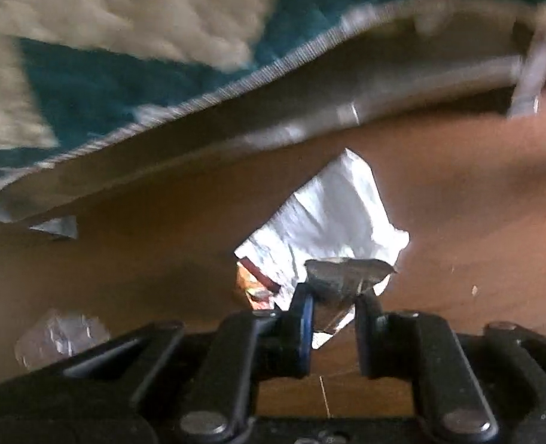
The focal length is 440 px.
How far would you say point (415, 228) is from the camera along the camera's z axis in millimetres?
410

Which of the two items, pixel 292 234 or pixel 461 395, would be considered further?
pixel 292 234

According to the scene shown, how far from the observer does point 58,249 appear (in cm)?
56.6

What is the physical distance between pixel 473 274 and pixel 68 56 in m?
0.37

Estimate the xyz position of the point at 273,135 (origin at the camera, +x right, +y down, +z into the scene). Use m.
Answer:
(-0.001, -0.076, 0.388)

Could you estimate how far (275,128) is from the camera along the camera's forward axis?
1.229 feet

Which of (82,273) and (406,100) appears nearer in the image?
(406,100)

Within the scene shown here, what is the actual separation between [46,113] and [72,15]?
8.0 centimetres

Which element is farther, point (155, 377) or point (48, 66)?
point (48, 66)

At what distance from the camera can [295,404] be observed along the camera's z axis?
1.393ft

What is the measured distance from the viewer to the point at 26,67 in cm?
19.1

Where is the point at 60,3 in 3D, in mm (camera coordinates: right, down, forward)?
(-96, -91, 160)

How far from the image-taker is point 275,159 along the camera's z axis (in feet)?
1.56

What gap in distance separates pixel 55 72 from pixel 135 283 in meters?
0.35

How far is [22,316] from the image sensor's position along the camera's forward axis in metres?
0.57

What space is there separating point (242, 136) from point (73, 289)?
335mm

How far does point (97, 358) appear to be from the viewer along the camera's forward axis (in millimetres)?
80

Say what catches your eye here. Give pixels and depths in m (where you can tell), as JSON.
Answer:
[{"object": "small silver wrapper", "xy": [345, 273]}, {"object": "crumpled white paper", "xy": [334, 214], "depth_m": 0.431}, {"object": "orange-brown wrapper", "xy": [253, 279], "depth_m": 0.441}, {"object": "metal bed leg", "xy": [531, 70], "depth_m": 0.321}]
